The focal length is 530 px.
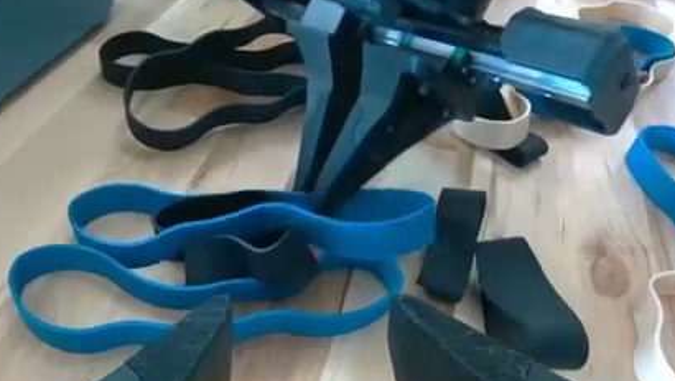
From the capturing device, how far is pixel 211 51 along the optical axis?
1.005ft

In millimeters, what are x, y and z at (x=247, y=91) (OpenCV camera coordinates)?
(-53, -57, 312)

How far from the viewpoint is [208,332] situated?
82 mm

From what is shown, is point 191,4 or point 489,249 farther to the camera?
point 191,4

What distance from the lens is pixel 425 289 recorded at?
22.5cm

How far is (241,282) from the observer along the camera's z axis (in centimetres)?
19.6

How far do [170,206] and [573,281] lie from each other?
0.179 metres

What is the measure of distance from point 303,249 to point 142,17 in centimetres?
24.9

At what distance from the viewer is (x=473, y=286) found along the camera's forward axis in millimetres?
233

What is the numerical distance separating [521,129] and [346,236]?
0.144 meters

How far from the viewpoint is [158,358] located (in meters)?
0.071

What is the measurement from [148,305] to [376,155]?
0.369ft

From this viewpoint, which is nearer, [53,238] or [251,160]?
[53,238]

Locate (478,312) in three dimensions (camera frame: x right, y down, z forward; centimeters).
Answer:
(5.7, 5.0, 22.4)

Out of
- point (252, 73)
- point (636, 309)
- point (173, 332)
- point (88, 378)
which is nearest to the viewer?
point (173, 332)

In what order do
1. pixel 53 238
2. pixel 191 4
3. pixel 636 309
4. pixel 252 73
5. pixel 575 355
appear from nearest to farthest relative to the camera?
pixel 575 355, pixel 53 238, pixel 636 309, pixel 252 73, pixel 191 4

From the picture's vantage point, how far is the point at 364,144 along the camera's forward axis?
0.226 metres

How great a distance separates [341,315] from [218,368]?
11.9cm

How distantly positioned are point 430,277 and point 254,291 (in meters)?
0.073

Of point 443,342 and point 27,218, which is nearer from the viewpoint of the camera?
point 443,342

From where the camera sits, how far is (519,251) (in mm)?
228

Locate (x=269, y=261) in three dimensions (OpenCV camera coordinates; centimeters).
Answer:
(-2.5, 2.5, 18.7)

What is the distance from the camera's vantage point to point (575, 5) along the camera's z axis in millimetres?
472
